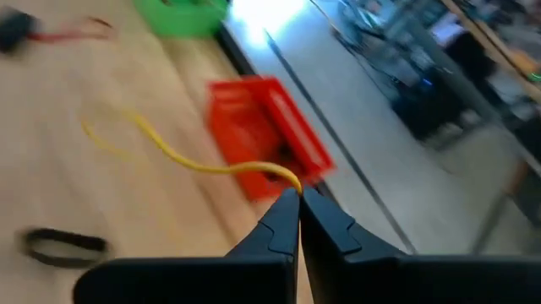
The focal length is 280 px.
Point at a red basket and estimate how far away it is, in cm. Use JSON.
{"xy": [262, 131], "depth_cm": 38.2}
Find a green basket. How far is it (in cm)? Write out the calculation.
Location: (179, 18)
Edge pixels: (144, 18), (223, 18)
Apparent size = 223 − 144 = 79 px
Physical size ≈ 10.9 cm
Distance = focal length × physical size / apparent size = 280 × 10.9 / 79 = 38.6 cm
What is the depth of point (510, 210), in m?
2.77
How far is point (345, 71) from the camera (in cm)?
255.2
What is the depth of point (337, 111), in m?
2.13
